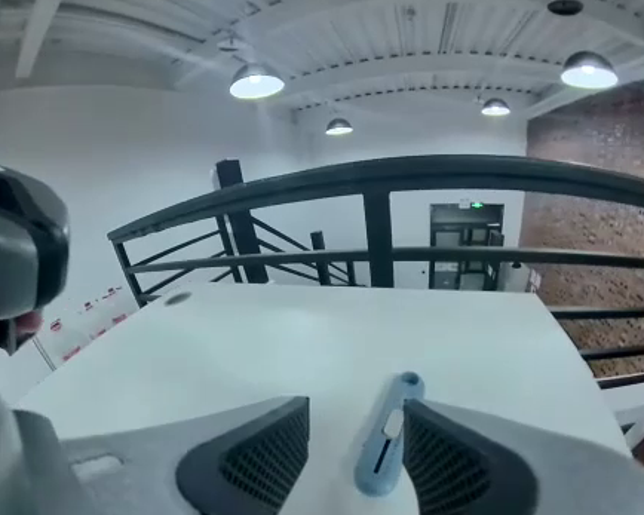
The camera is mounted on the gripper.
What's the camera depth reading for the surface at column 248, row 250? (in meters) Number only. 2.16
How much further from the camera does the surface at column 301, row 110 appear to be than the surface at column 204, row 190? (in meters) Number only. 2.13
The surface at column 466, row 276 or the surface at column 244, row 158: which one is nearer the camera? surface at column 244, row 158
